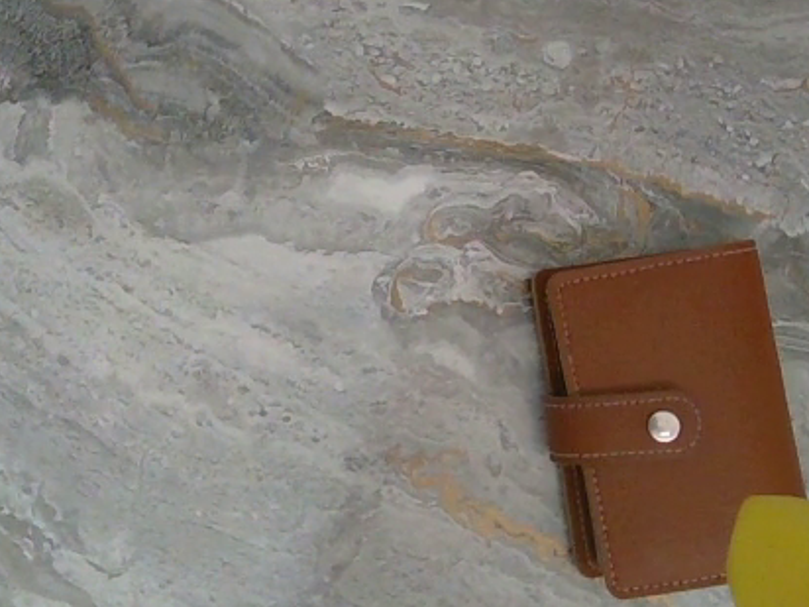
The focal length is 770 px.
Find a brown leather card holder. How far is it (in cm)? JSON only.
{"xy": [666, 405], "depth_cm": 24.0}
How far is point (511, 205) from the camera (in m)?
0.272
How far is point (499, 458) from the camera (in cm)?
26.4
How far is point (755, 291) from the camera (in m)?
0.248
